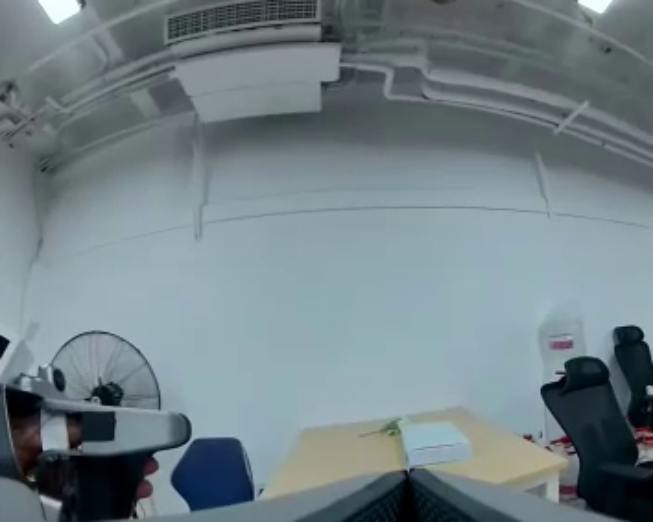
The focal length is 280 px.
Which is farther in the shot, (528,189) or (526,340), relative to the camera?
(528,189)

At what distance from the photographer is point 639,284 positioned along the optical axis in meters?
1.545

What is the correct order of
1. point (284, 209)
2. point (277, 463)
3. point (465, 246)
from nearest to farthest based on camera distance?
point (277, 463)
point (465, 246)
point (284, 209)

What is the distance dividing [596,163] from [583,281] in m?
1.420

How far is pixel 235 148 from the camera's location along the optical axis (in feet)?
7.459

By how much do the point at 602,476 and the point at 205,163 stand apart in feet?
10.261

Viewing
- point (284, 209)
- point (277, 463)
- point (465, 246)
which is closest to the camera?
point (277, 463)

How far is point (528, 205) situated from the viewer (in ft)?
6.162

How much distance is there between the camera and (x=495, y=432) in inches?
34.83

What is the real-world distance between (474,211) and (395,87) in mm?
1029

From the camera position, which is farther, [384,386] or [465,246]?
[465,246]

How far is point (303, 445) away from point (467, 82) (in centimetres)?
231.1

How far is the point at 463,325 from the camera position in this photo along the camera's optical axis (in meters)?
1.615

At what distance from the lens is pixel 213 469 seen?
43.85 inches

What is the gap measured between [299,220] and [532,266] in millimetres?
1703

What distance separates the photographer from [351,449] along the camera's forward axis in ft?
3.412

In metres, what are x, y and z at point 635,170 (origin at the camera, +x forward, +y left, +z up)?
(1.978, -3.269, 1.326)

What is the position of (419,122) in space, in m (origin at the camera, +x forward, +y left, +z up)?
(2.220, -0.701, 1.178)

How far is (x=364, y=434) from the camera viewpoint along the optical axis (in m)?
1.223

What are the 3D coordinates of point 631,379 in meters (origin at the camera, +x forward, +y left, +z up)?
(1.138, -2.240, -0.756)

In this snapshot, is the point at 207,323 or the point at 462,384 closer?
the point at 462,384

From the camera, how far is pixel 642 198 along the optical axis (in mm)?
1851

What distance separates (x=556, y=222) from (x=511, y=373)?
4.367 ft
